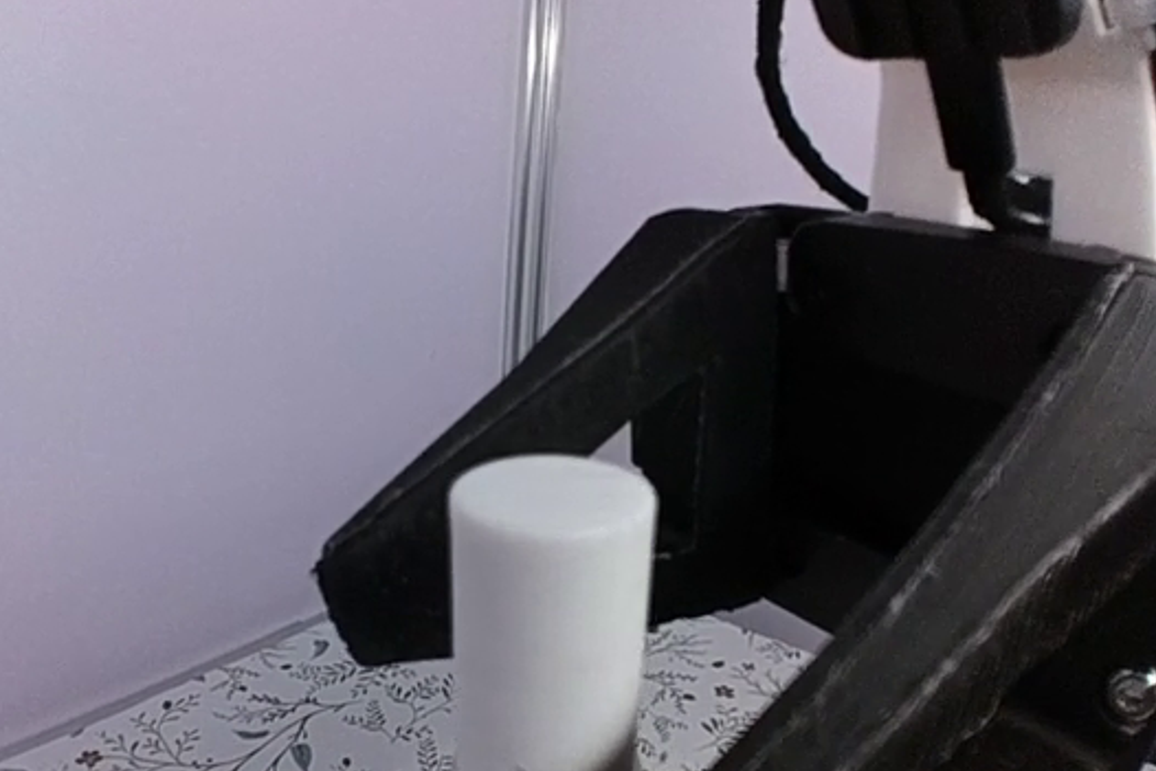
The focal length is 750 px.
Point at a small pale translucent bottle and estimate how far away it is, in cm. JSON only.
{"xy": [552, 532], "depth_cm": 4.9}
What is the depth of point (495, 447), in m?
0.083
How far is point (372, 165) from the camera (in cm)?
60.9
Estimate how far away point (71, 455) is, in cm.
45.0
